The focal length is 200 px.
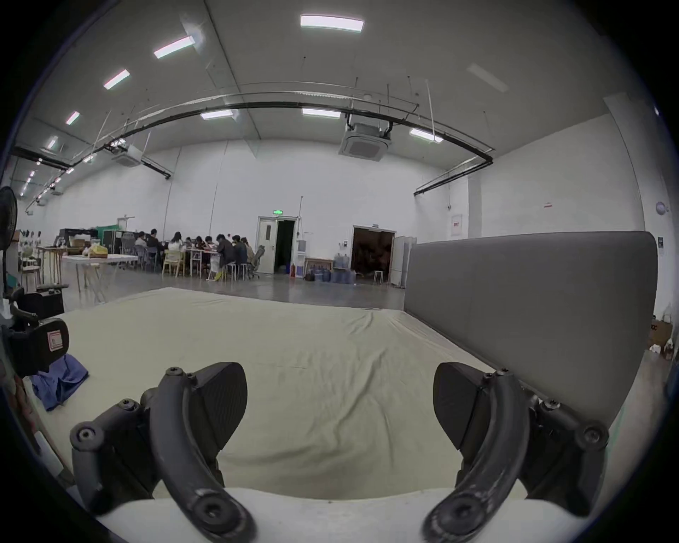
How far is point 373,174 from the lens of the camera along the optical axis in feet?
23.724

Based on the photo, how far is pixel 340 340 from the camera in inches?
33.12

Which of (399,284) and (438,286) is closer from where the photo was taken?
(438,286)

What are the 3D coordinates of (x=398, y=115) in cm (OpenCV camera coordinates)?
(170.0, -447.2, 447.4)

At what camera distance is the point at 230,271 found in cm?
488.0

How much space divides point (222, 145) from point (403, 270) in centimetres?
867.2

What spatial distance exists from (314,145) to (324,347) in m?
8.015

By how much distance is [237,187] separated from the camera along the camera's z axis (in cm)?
655.3

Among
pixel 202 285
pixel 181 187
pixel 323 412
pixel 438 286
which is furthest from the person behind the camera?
pixel 181 187

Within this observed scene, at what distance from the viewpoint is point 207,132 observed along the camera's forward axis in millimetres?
5363

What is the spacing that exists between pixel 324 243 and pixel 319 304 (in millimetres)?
3879

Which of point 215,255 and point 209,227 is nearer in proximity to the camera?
point 215,255

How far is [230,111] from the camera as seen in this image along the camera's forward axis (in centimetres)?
422.7

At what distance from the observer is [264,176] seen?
21.895ft

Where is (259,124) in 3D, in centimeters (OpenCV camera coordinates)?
(-281.6, -520.8, 549.5)

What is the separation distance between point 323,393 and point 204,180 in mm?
8814

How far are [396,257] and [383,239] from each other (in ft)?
3.573

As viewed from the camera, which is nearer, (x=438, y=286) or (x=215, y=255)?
(x=438, y=286)

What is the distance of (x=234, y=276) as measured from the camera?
4.843m

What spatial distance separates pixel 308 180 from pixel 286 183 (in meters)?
0.824

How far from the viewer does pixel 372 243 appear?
7.853 meters

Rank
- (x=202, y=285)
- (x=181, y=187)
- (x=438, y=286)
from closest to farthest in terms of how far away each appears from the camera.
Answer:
(x=438, y=286)
(x=202, y=285)
(x=181, y=187)

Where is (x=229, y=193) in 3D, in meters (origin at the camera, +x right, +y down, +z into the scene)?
(-4.158, -2.958, 6.525)
